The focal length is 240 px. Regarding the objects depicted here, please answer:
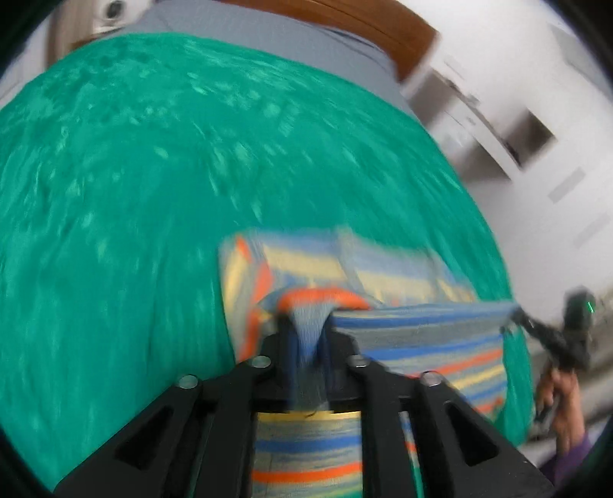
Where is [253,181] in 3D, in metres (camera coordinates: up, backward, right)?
(0.084, -0.260, -0.058)

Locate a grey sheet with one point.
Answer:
(267,35)

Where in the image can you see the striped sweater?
(422, 344)

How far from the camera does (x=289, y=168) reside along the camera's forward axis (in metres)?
0.30

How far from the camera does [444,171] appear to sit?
588 mm

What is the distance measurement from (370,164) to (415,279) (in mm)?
225

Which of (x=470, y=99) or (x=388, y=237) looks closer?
(x=388, y=237)

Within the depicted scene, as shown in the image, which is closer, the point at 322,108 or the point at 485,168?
the point at 322,108

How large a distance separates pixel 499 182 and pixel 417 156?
211.2 cm

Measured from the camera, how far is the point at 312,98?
0.46m

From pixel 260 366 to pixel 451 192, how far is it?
2.111 ft

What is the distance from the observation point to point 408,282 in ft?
0.93

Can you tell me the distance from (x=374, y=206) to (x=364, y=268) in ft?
0.38

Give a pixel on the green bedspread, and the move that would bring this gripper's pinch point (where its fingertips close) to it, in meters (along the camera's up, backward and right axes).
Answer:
[153,192], offset (0.098, -0.068, -0.152)

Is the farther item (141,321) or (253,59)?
(253,59)

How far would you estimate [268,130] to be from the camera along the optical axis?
322 mm

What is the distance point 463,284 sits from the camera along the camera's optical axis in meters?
0.34

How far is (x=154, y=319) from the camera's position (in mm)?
152

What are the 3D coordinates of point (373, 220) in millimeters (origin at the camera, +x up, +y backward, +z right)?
(47, -318, 97)

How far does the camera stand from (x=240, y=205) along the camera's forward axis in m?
0.24
